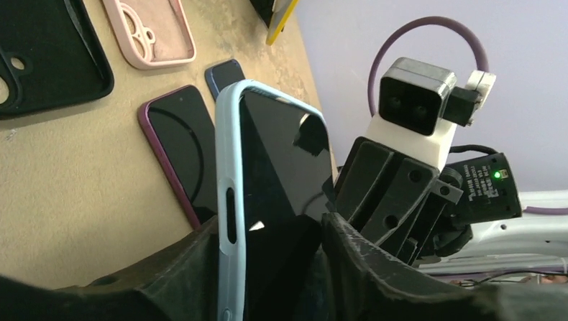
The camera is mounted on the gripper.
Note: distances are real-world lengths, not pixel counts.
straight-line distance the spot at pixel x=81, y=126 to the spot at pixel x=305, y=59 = 526 millimeters
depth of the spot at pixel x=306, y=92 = 615 millimeters
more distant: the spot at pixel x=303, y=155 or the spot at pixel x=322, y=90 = The spot at pixel x=322, y=90
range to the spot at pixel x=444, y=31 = 597 millimeters
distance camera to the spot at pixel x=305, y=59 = 644 millimeters
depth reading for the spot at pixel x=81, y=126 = 180 millimeters
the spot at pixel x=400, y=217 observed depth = 184 millimeters
